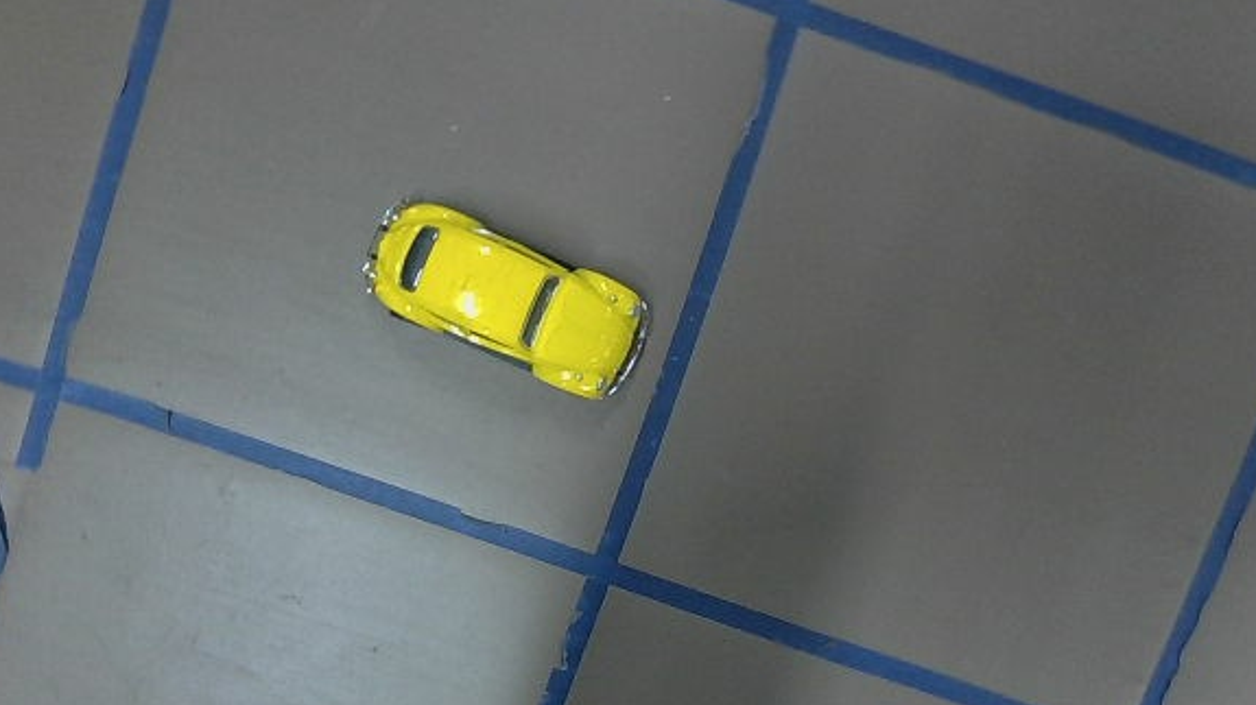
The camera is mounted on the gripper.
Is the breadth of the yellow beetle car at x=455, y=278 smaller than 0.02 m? No.
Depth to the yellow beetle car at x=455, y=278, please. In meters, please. Around 0.377 m.
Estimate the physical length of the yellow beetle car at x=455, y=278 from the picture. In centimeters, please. Around 11.2 cm, longest side.
